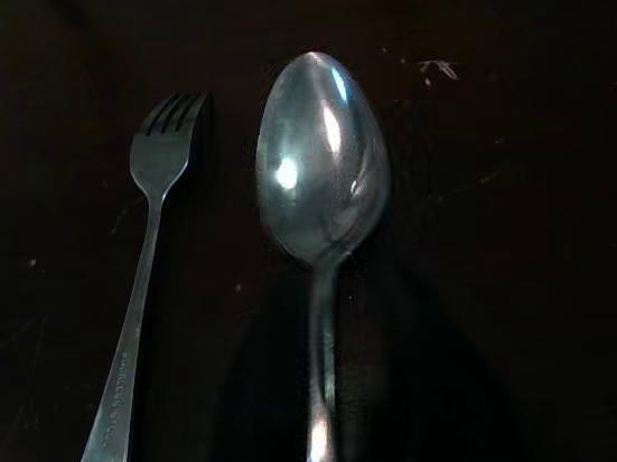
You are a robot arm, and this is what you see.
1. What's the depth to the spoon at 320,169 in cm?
About 10.2 cm
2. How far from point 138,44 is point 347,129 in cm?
About 13.7 cm
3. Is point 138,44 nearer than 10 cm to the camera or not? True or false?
False
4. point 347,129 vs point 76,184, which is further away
Point 76,184
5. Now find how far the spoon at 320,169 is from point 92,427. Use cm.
About 8.7 cm
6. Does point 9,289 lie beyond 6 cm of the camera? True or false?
True
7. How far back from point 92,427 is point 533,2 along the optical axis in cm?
About 6.1 cm
